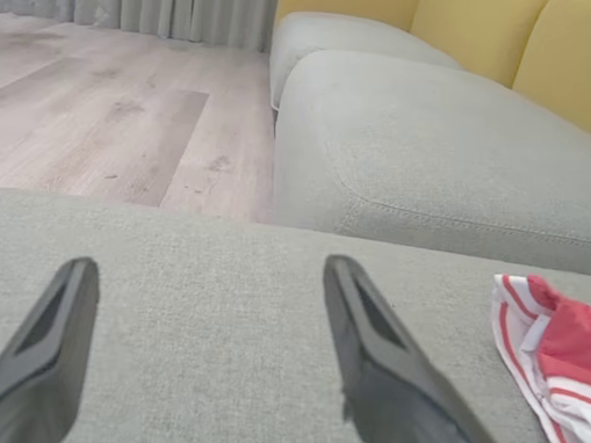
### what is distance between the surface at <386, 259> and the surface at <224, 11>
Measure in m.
Roughly 3.39 m.

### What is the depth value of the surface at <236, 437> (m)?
Roughly 0.23 m.

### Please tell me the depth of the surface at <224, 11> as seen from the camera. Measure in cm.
Roughly 350 cm.

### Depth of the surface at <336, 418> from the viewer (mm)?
Roughly 250 mm.

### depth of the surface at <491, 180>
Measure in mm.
Roughly 713 mm.

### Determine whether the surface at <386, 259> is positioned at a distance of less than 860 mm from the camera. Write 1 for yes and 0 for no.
1

